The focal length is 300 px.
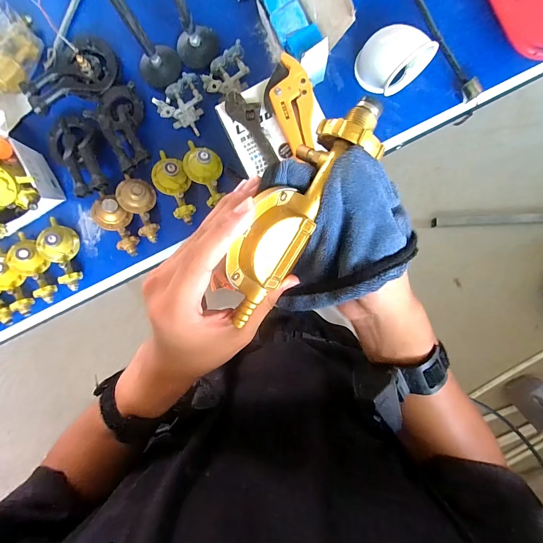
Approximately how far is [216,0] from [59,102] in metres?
0.434

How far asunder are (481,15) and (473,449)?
847 millimetres

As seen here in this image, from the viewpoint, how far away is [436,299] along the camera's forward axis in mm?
1468

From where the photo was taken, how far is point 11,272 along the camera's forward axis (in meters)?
0.684

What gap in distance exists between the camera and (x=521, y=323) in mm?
1413

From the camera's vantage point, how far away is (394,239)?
8.05 inches

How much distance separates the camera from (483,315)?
1.414 m

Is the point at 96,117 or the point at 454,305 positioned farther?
the point at 454,305

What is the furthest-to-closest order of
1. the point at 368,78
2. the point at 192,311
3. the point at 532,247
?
1. the point at 532,247
2. the point at 368,78
3. the point at 192,311

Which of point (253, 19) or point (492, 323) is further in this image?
point (492, 323)

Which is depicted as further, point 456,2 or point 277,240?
point 456,2

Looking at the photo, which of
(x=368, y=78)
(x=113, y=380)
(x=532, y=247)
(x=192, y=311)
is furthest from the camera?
(x=532, y=247)

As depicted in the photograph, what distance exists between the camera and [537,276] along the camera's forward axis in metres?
1.377

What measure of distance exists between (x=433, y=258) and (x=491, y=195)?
1.378ft

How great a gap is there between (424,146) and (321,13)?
1.081m

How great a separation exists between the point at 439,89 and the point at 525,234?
1088mm

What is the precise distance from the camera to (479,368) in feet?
4.595

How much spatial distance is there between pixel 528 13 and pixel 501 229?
0.973 m

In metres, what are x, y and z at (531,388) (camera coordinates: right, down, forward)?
(1.175, 0.527, 1.354)

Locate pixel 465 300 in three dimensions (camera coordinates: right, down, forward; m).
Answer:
(0.919, 0.136, 1.423)

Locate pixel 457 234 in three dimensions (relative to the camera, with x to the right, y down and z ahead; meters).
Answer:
(0.863, -0.173, 1.389)

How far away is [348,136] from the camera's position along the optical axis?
7.35 inches

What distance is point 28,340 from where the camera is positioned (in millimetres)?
1643
